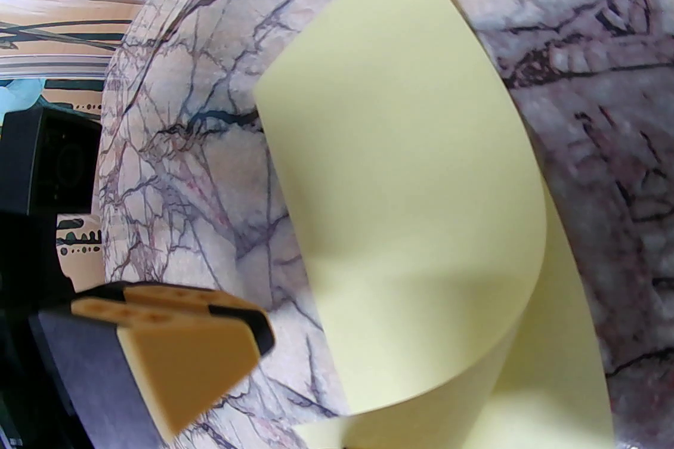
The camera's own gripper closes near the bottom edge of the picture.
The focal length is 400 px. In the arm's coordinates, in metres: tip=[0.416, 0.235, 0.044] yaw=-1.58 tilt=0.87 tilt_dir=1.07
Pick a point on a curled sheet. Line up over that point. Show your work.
Curled sheet: pixel (422, 213)
Where the gripper would land: (445, 382)
Gap right in the picture ≈ -0.011 m
Gap up in the picture ≈ 0.053 m
Picture right, in the arm's axes = (cos(yaw), sin(yaw)) = (cos(-1.58), sin(-1.58)) = (-0.009, -1.000)
Picture up, in the arm's axes = (-sin(yaw), cos(yaw)) = (1.000, -0.009)
Move = gap right × picture right + gap up × picture up = -0.011 × (-0.009, -1.000) + 0.053 × (1.000, -0.009) = (0.053, 0.011) m
New position = tip + move = (0.416, 0.235) + (0.053, 0.011) = (0.469, 0.246) m
Distance to move = √(0.053² + 0.011²) = 0.054 m
Lined up already (within 0.02 m)? 0.054 ≥ 0.02, so no
